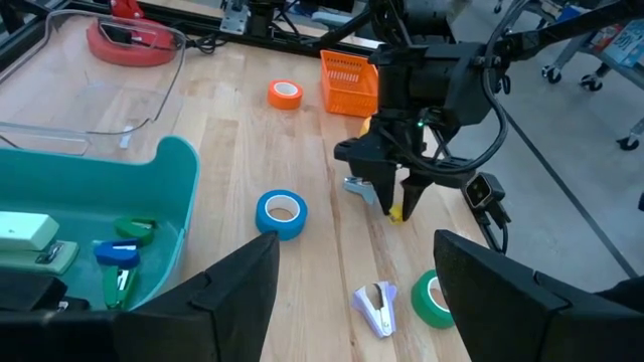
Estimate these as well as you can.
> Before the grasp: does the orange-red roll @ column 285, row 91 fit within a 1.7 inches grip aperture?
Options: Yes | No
No
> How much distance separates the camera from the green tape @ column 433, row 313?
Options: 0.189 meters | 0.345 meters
0.345 meters
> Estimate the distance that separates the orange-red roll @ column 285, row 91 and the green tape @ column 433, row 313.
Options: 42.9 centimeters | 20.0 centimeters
42.9 centimeters
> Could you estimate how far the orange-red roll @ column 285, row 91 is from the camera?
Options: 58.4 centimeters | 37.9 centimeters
58.4 centimeters
